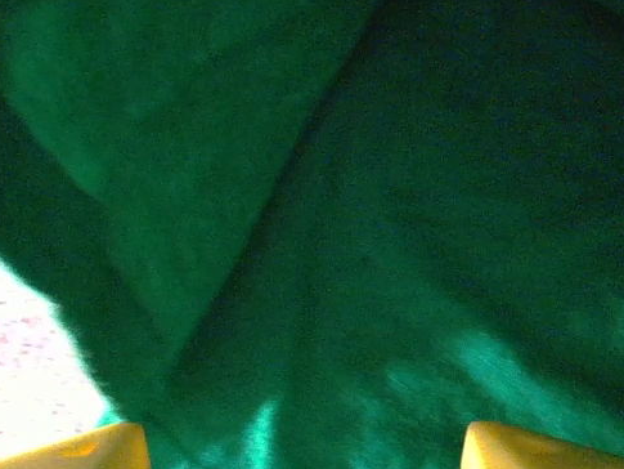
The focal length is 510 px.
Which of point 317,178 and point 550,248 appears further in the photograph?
point 317,178

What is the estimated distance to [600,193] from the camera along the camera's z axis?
165mm

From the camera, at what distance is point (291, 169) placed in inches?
7.68

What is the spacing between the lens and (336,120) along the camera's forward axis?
0.200 meters

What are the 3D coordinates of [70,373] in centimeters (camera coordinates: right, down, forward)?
(-9.0, 5.1, 18.1)

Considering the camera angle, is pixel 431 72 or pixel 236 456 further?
pixel 431 72

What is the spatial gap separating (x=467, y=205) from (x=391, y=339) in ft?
0.174

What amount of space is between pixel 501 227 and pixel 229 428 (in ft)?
0.360

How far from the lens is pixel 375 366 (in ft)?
0.512

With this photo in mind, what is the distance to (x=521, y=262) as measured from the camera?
0.161 m

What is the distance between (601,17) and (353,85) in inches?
3.74

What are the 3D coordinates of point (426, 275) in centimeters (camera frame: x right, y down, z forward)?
(3.7, 1.3, 16.6)

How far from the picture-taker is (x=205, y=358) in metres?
0.169

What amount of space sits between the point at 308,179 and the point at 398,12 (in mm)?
87

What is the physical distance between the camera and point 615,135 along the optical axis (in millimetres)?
173

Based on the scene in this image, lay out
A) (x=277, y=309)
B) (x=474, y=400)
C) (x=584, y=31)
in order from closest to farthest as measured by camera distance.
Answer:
(x=474, y=400) → (x=277, y=309) → (x=584, y=31)

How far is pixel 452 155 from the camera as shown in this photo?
0.183 metres

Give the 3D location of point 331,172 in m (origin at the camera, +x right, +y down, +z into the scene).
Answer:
(0.007, -0.023, 0.191)

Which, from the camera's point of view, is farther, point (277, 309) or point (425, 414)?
point (277, 309)

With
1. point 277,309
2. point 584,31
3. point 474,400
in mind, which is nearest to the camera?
point 474,400

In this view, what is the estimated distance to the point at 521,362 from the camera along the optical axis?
0.483 feet

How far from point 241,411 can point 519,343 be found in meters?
0.088
